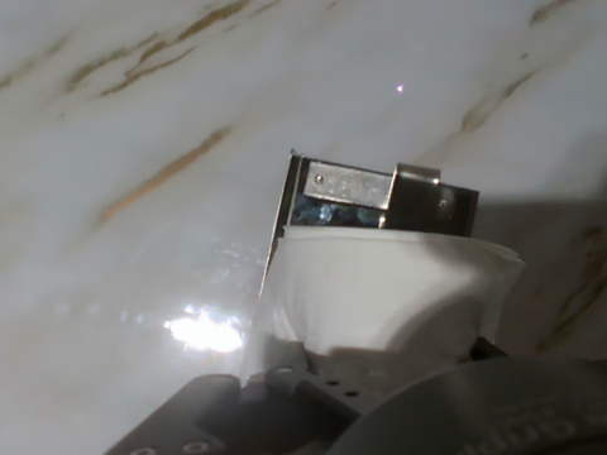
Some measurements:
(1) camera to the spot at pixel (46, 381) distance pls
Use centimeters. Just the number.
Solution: 30.5
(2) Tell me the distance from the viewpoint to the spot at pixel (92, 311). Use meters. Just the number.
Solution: 0.308
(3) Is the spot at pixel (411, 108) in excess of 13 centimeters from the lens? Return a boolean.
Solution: True
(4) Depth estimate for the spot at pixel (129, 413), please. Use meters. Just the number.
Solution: 0.303
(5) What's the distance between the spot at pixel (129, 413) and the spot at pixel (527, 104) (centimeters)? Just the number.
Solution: 27.2
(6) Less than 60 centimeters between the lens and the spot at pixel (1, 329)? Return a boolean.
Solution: True
